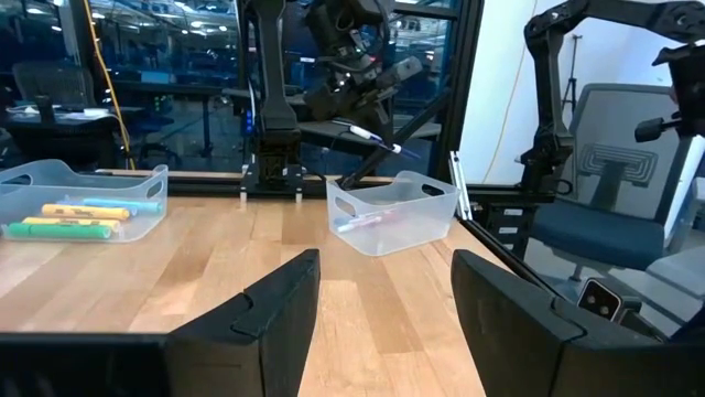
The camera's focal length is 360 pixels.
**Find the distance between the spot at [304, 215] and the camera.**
0.66 m

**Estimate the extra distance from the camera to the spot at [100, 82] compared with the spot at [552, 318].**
2.62 m

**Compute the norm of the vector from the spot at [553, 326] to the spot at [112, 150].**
2.40 m

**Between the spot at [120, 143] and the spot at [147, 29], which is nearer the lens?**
the spot at [120, 143]

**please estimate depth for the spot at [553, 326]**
0.06 m

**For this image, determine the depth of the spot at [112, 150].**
1.99 m

